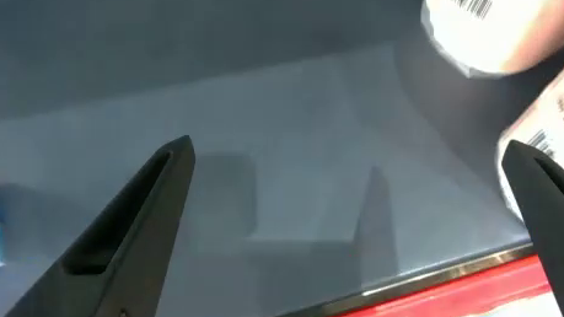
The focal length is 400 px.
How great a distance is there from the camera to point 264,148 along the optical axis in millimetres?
233

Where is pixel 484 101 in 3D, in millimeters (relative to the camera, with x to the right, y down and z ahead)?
(123, -35, 232)

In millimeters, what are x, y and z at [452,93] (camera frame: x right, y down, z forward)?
(104, -39, 236)

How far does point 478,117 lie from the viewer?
229 millimetres

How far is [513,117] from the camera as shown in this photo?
228mm

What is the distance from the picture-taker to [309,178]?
0.225 m

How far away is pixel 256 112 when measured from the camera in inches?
9.51

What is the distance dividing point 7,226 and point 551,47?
0.315m

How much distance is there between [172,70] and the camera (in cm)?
25.5

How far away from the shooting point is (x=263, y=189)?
0.225 m

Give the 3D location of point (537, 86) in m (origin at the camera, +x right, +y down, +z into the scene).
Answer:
(0.157, -0.044, 0.233)

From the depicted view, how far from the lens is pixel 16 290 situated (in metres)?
0.215

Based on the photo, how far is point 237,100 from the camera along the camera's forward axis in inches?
9.65
